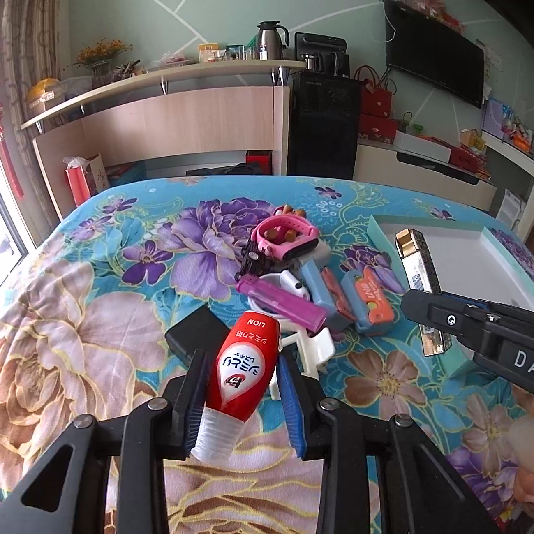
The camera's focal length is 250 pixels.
The width of the pink watch seen at [305, 243] is 6.5 centimetres.
From the viewpoint of this photo, the pink watch seen at [305, 243] is 23.8 centimetres away.
